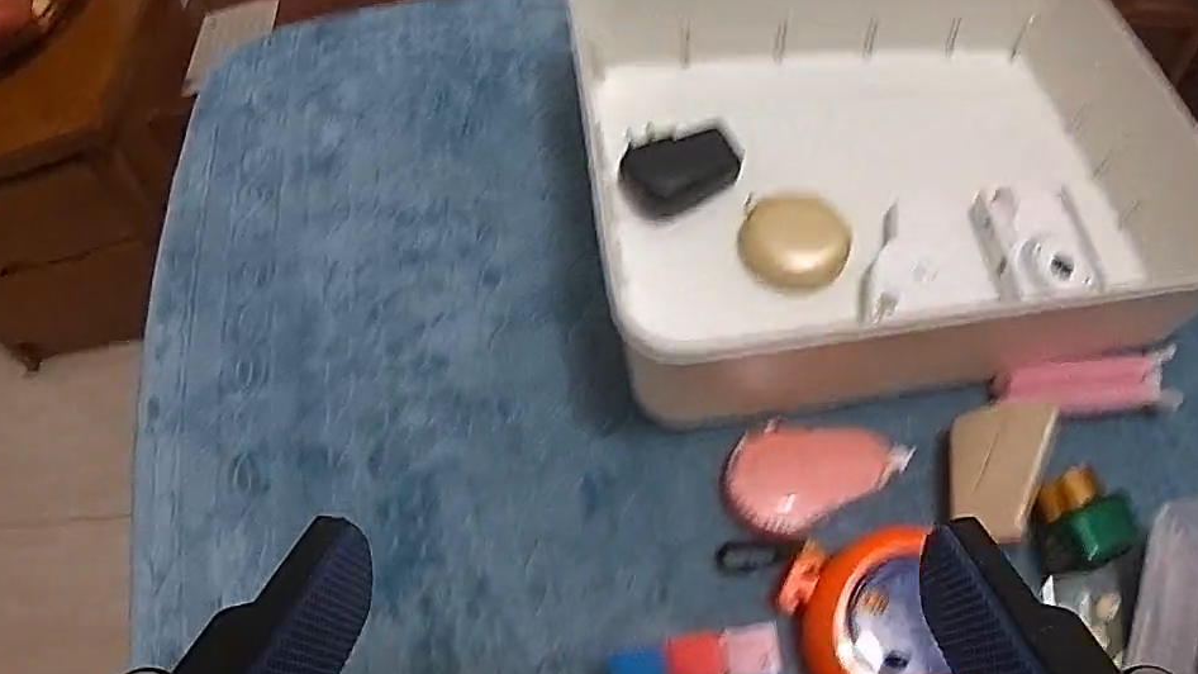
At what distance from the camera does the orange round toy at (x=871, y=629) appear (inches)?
Looks like 10.3 inches.
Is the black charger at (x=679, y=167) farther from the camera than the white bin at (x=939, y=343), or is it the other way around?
My answer is the black charger.
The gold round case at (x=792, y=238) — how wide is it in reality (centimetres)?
Close to 5.5 centimetres.
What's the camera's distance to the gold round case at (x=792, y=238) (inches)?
That's 14.5 inches.
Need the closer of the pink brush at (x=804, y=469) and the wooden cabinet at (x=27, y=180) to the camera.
The pink brush, by the look of it.
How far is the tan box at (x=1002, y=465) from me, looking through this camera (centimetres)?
Approximately 29.4 centimetres.
